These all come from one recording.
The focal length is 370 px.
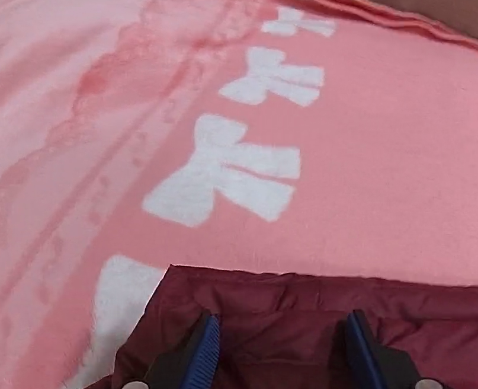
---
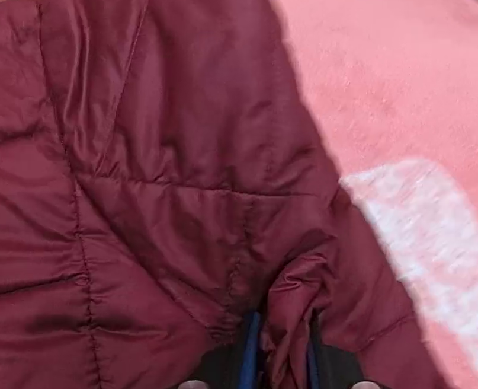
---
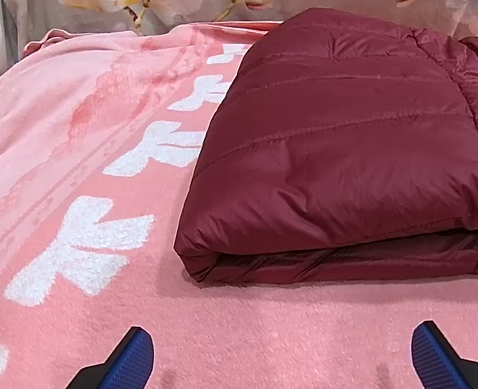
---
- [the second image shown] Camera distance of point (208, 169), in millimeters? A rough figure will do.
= 155
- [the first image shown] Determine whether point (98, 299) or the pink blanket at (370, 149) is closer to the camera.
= point (98, 299)
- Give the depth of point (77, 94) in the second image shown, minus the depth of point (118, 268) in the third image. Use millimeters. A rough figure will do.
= -40
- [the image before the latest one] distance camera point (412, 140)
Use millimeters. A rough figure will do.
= 248
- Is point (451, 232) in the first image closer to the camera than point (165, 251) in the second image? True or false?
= false
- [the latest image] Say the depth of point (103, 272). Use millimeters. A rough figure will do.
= 216
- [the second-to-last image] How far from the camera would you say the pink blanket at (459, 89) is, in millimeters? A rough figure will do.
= 305
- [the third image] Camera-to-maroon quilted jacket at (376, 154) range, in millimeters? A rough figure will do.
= 161
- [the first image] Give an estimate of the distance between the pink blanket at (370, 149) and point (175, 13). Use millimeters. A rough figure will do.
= 261
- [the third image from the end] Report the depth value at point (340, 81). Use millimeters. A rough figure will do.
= 357
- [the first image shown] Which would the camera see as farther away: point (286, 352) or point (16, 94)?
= point (16, 94)
